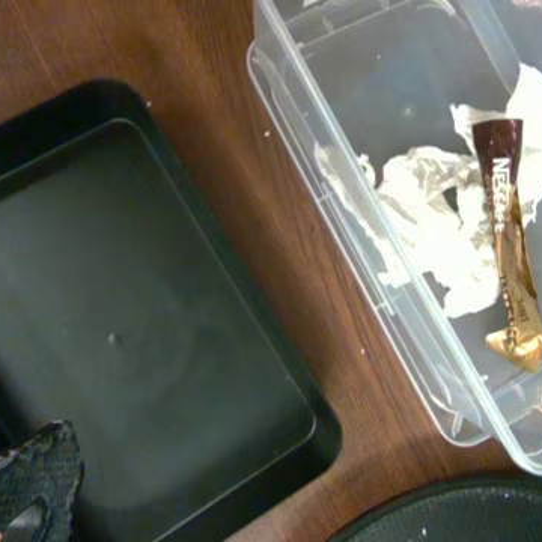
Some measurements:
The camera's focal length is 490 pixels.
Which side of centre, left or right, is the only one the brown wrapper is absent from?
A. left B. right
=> A
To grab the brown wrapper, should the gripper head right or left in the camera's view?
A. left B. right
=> B
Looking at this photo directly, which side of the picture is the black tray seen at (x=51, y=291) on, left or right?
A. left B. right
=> A
